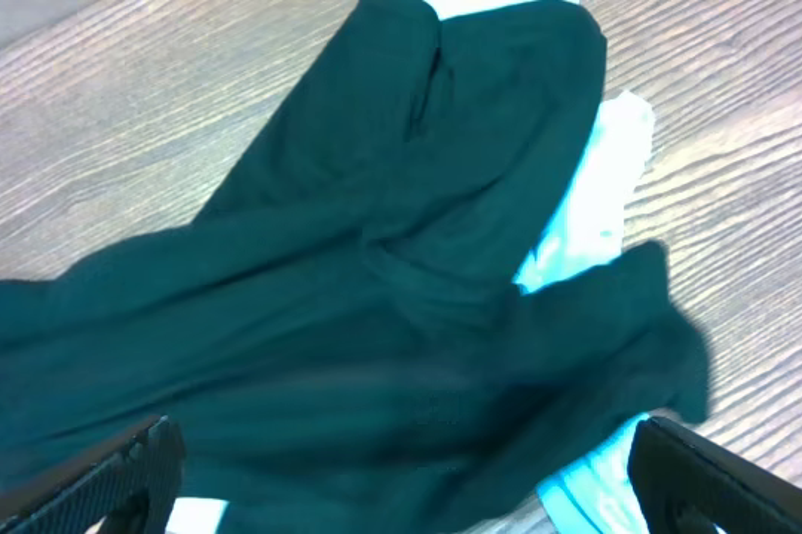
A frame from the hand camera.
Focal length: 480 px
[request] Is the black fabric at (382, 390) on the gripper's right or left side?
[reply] left
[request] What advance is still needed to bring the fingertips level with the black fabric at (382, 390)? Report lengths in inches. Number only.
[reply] 7.8
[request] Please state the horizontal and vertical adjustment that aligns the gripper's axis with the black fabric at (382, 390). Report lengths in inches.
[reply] left: 0.7, then down: 5.9
